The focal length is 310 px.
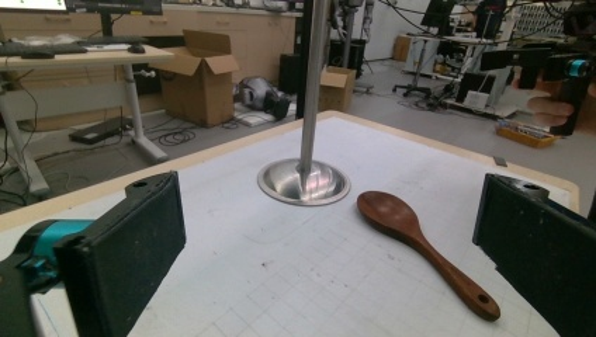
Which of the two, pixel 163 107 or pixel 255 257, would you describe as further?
pixel 163 107

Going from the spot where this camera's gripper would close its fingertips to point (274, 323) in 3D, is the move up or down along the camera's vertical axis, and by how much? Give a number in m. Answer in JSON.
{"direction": "down", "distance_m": 0.130}

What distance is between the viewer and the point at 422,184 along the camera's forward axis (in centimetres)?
51.5

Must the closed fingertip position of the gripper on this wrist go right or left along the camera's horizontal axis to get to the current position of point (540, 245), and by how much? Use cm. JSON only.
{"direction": "right", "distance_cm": 4.4}

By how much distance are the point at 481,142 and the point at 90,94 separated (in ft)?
9.342

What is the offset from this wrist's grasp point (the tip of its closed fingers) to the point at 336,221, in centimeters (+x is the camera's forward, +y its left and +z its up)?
(29.4, -4.1, -6.3)

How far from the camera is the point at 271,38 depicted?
3.168m

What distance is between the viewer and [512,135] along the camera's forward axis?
2648 mm

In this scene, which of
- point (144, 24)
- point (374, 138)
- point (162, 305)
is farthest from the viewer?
point (144, 24)

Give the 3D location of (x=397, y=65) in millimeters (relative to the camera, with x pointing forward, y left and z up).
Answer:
(4914, -1594, 1669)

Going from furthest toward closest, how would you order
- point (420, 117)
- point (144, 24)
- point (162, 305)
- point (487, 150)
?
point (420, 117) > point (487, 150) > point (144, 24) > point (162, 305)

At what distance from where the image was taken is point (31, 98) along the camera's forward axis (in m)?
1.568

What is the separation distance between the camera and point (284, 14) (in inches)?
125.22

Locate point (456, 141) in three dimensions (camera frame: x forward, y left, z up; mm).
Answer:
(2503, -1299, 226)

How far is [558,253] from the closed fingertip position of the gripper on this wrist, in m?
0.068

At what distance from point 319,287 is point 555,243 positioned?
26.9cm

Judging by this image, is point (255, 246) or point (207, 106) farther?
point (207, 106)

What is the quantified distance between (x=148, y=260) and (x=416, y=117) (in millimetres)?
3218

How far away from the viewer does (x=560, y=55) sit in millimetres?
336

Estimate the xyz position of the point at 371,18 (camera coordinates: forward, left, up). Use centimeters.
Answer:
(426.6, -103.1, 210.3)

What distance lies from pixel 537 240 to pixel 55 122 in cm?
265.4

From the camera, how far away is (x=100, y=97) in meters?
1.804

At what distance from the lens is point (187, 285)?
298 mm

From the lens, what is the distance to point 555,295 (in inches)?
2.49

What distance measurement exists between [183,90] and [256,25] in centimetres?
113.9

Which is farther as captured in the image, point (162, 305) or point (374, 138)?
point (374, 138)

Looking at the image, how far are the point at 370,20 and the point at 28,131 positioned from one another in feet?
13.038
